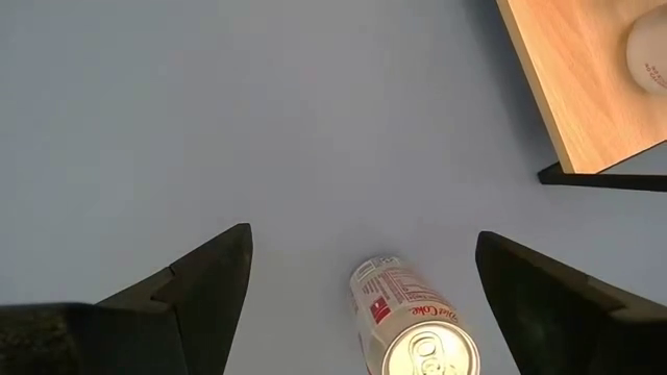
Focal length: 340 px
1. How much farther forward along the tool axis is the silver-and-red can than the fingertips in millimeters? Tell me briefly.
Approximately 42 mm.
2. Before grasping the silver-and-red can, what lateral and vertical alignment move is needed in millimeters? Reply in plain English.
30 mm right and 82 mm down to line up with the silver-and-red can.
